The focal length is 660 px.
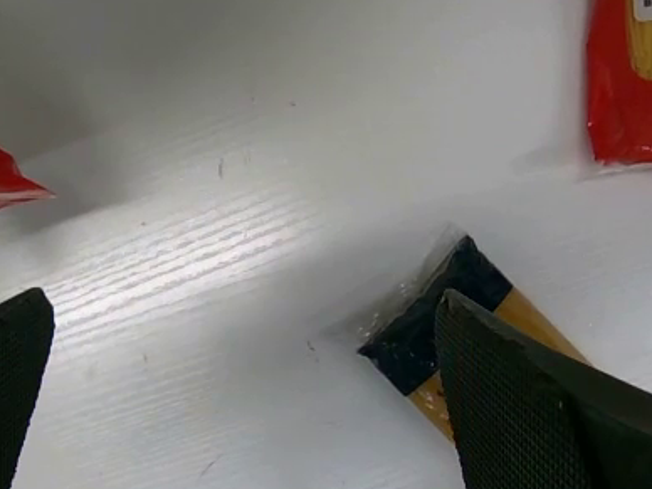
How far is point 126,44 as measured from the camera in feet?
1.098

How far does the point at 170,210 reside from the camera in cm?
33.4

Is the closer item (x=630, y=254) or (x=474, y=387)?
(x=474, y=387)

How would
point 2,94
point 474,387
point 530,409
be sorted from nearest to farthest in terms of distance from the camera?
point 530,409
point 474,387
point 2,94

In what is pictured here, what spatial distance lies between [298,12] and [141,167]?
115 millimetres

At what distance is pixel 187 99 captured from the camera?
1.103ft

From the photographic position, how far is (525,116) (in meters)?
0.348

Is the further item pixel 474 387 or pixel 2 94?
pixel 2 94

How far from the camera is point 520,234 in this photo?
34.6cm

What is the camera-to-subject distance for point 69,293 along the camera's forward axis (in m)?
0.328

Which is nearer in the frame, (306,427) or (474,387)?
(474,387)

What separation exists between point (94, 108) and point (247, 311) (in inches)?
5.20

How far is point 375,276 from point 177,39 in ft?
0.526

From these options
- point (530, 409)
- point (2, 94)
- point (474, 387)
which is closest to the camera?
point (530, 409)

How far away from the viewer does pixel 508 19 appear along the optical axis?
35.0 centimetres

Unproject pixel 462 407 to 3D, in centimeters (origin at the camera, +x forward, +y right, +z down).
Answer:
(12.7, 2.5, 3.1)

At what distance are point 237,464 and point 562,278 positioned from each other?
0.189 m

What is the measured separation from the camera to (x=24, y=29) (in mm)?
330

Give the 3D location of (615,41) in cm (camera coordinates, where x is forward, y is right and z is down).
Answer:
(33.3, 14.2, -10.0)

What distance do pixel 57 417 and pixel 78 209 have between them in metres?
0.106

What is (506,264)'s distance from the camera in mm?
345

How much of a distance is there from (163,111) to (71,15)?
0.072m

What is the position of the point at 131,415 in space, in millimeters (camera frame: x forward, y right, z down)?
(328, -98, 87)
